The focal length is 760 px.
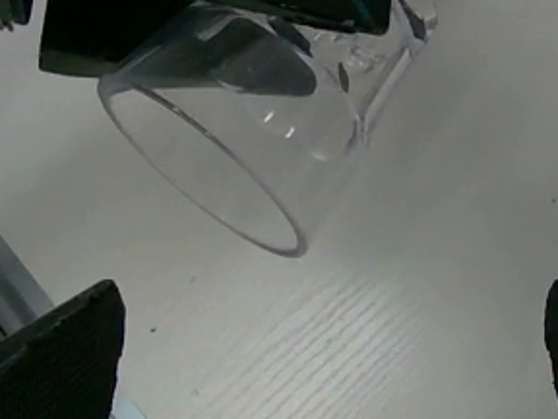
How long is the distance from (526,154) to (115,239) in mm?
203

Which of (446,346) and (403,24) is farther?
(446,346)

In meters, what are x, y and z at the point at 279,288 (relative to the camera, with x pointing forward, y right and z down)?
(0.350, 0.001, 0.036)

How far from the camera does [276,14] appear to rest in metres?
0.17

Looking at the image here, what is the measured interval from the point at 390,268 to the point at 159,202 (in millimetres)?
122

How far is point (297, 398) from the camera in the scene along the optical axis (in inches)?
13.14

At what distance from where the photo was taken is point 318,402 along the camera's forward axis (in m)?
0.33

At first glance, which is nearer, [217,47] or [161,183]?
[217,47]

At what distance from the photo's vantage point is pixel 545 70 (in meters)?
0.34

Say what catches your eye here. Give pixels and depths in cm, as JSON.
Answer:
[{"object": "tumbler", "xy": [258, 117], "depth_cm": 17.5}]

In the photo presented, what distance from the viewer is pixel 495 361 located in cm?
31.0

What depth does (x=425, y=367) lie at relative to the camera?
318 mm

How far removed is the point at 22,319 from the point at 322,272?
0.16 m

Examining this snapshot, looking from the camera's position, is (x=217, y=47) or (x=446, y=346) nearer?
(x=217, y=47)

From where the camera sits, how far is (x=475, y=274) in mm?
322

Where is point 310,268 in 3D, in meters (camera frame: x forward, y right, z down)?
(0.347, 0.015, 0.027)

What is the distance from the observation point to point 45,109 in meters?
0.42

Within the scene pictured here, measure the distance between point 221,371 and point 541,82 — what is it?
196mm
